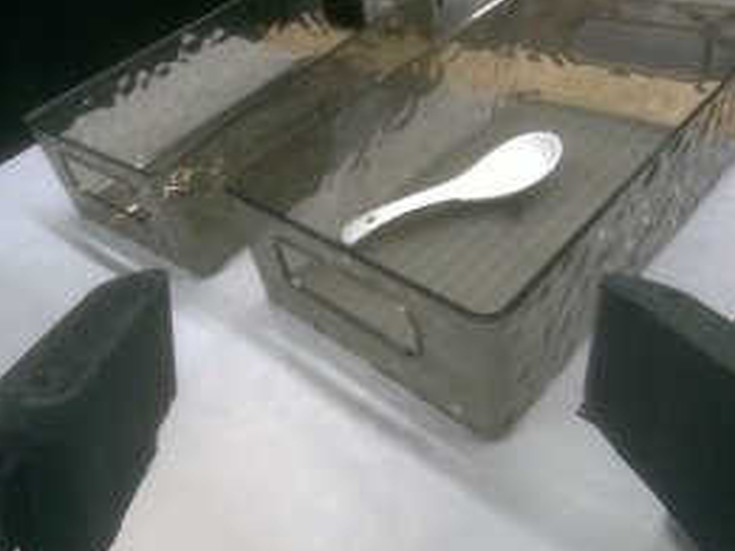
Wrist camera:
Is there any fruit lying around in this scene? No, no fruit is visible.
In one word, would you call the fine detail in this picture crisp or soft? Soft
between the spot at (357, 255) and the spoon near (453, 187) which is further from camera the spoon near (453, 187)
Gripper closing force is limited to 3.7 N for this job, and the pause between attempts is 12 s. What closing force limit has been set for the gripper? The gripper's closing force is limited to 3.7 N.
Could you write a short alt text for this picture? A white spoon rests in one of two clear, smoky-tinted bins between dark gripper fingers.
